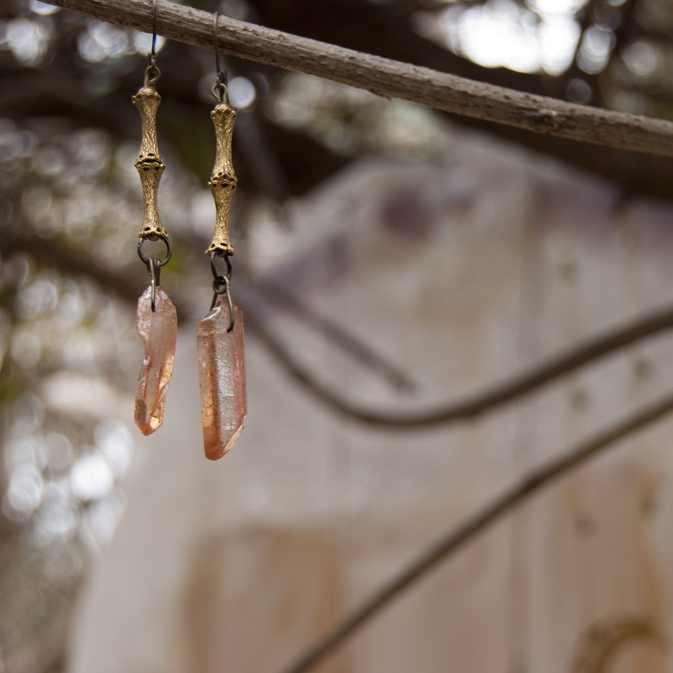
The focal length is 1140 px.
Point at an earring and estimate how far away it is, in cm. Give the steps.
Pixel: (223, 308)
Edge pixels: (217, 12), (220, 456)
Size in pixels = √((220 − 217)² + (456 − 12)²) = 444 px
Real size ≈ 7.7 cm
Depth = focal length × real size / size in pixels = 1140 × 7.7 / 444 = 19.8 cm
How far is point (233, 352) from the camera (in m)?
0.197
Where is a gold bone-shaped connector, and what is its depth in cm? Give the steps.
Pixel: (148, 161)
Edge pixels: (146, 86), (153, 238)
Size in pixels = √((153 − 146)² + (238 − 86)²) = 152 px
Real size ≈ 2.7 cm
Depth = focal length × real size / size in pixels = 1140 × 2.7 / 152 = 20.2 cm
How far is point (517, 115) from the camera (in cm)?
21.3
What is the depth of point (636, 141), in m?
0.220
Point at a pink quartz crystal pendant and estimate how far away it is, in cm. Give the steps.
Pixel: (221, 378)
Edge pixels: (219, 457), (222, 297)
Size in pixels = √((222 − 219)² + (457 − 297)²) = 160 px
Real size ≈ 2.8 cm
Depth = focal length × real size / size in pixels = 1140 × 2.8 / 160 = 19.9 cm
